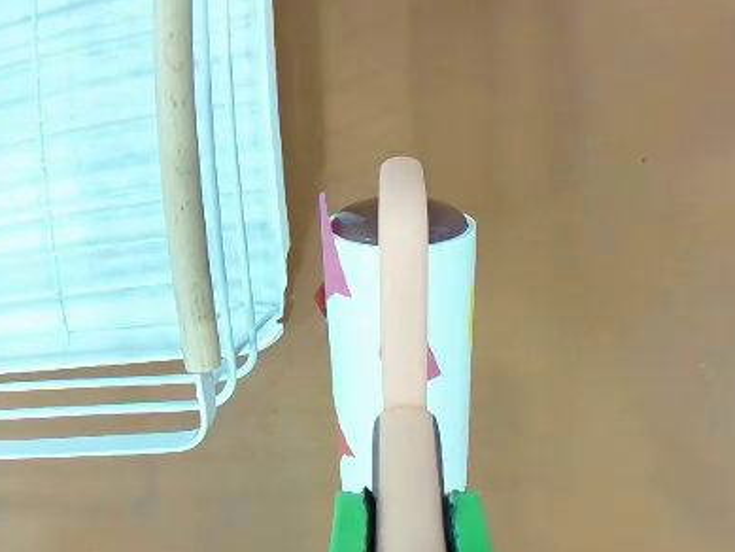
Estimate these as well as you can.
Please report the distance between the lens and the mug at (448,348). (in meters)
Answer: 0.173 m.
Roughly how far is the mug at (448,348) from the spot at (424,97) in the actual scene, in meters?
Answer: 0.210 m.
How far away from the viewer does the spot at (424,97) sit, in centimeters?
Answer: 35.0 cm.
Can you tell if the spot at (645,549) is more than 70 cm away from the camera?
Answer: No.
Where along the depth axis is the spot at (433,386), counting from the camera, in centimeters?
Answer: 17.1 cm.
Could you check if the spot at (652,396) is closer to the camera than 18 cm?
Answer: No.
